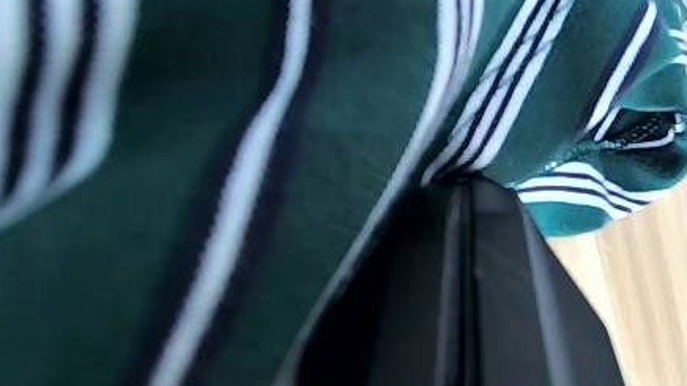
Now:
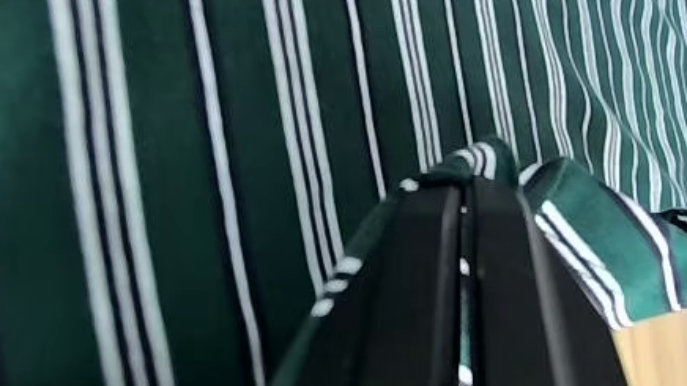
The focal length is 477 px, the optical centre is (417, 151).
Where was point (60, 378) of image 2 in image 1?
moved
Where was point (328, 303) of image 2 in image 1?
on the gripper
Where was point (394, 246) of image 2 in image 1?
on the gripper
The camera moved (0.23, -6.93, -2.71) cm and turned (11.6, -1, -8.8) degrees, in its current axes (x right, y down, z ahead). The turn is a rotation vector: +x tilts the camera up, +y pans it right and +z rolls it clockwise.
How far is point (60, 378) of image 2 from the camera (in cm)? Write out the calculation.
Match in image 1: it moved, so can't triangulate
Depth by eye ≈ 8.6 cm
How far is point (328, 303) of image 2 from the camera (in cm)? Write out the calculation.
Match in image 1: it moves with the camera, so can't triangulate
Depth by eye ≈ 6.5 cm
